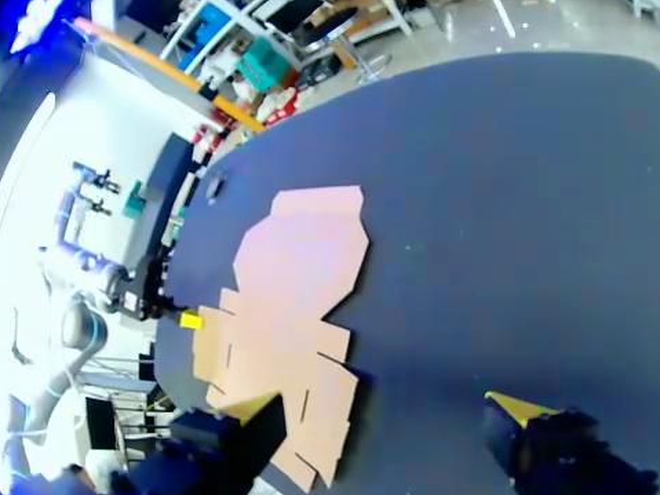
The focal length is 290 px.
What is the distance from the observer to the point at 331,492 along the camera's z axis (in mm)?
248

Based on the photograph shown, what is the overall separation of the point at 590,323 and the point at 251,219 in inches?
21.42

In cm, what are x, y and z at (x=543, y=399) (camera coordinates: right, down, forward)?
(17.0, 12.0, 16.2)

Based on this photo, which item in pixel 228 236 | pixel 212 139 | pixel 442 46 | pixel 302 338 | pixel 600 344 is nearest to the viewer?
pixel 600 344

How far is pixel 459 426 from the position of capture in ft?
0.653

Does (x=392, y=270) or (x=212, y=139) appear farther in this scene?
(x=212, y=139)

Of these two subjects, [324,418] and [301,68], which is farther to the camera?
[301,68]

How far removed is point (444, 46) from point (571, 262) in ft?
6.787

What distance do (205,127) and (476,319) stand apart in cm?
383.3

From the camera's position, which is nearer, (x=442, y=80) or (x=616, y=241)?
(x=616, y=241)

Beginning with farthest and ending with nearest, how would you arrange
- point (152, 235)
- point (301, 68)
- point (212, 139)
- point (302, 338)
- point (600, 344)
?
point (212, 139) → point (301, 68) → point (152, 235) → point (302, 338) → point (600, 344)

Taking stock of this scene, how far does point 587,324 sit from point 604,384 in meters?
0.055

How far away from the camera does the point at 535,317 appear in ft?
0.635

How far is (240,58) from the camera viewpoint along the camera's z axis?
215.7 centimetres

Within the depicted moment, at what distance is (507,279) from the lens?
222mm

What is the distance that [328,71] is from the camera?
2171 mm

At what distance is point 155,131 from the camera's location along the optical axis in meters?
2.824

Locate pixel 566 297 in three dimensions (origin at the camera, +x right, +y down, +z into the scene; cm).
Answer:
(19.8, 3.6, 18.0)

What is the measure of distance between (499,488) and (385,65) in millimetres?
2172

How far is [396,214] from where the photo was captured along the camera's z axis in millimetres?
330

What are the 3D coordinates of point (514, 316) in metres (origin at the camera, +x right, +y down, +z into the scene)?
(0.158, 0.056, 0.206)

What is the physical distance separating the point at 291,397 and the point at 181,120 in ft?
12.372

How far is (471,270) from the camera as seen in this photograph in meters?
0.248
